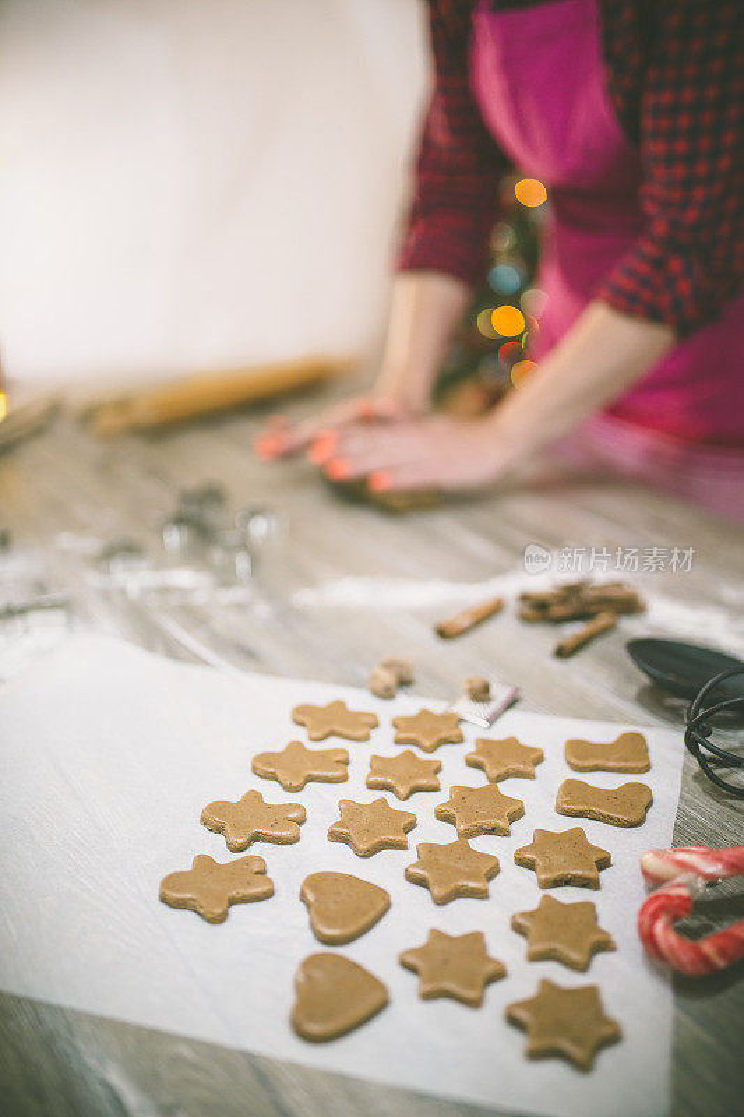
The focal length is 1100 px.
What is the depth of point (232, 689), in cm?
84.2
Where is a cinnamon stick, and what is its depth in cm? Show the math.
Location: (468, 619)
Endpoints: (437, 634), (503, 601)
Size in the image = sqrt((503 - 437)^2 + (634 - 601)^2) = 74 px
True size ≈ 6.2 cm
Distance = focal length * true size / size in the image = 1100 * 6.2 / 74 = 92.2 cm
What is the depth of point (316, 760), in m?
0.756
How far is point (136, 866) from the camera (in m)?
0.687
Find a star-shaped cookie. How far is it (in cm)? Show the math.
Location: (564, 1024)
Endpoints: (507, 1008), (620, 1036)
Size in the image = sqrt((620 - 507)^2 + (1036 - 1008)^2) = 116 px
True size ≈ 6.3 cm
Distance = focal length * true size / size in the image = 1100 * 6.3 / 116 = 59.7 cm
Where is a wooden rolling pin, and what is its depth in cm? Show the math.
Location: (208, 393)
Endpoints: (88, 420), (353, 362)
Size in the image = sqrt((353 - 88)^2 + (420 - 362)^2) = 271 px
True size ≈ 37.3 cm
Distance = focal length * true size / size in the image = 1100 * 37.3 / 271 = 151.4 cm
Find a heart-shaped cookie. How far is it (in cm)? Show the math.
Location: (334, 997)
Endpoints: (292, 1015), (377, 979)
Size in the image = sqrt((377 - 292)^2 + (1015 - 979)^2) = 92 px
True size ≈ 5.1 cm
Distance = focal length * true size / size in the image = 1100 * 5.1 / 92 = 61.0 cm
